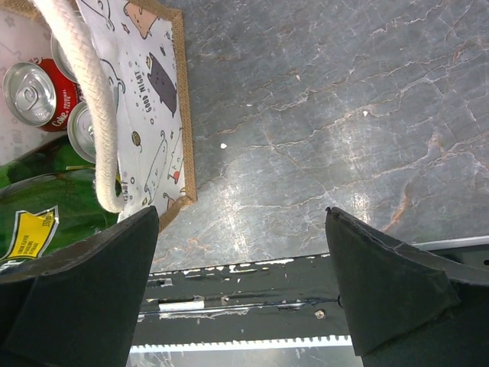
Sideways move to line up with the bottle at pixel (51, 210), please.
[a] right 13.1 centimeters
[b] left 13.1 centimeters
[b] left 13.1 centimeters
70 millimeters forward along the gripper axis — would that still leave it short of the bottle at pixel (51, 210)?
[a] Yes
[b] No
[b] No
